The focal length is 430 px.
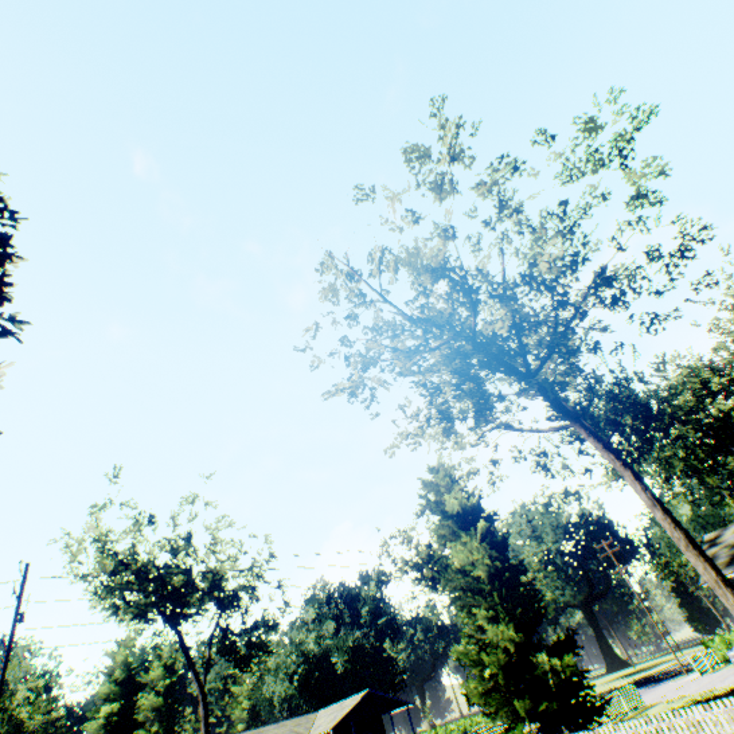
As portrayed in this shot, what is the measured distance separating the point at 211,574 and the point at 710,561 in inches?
1222

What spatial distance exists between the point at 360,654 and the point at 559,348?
2272 inches

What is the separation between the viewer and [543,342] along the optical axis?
74.4 feet

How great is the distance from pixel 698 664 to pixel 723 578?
103ft

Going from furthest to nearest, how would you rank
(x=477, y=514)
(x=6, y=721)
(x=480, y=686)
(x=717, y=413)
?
(x=6, y=721) > (x=717, y=413) > (x=477, y=514) > (x=480, y=686)

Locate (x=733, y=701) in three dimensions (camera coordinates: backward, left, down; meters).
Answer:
(-12.74, -10.46, 9.55)

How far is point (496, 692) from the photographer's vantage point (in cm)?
2256

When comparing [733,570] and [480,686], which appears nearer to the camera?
[733,570]

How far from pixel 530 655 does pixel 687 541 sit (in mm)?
13096

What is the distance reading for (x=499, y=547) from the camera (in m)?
26.7

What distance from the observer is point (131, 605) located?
32576mm

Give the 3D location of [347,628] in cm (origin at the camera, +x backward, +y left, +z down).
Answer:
(-6565, 307, 3988)

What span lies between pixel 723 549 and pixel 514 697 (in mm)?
13105

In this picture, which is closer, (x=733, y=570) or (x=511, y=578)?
(x=733, y=570)

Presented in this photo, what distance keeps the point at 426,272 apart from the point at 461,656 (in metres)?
20.1

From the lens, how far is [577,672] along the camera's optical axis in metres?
21.8

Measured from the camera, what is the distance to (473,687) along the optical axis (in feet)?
80.5

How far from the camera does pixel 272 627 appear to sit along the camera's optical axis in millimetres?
36042

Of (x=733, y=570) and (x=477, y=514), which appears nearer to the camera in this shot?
(x=733, y=570)

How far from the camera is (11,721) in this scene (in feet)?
226

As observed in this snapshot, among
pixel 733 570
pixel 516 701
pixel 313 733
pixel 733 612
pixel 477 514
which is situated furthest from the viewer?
pixel 313 733

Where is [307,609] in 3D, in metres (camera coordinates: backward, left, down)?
(-73.56, 10.38, 41.62)

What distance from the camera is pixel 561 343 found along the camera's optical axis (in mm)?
17136
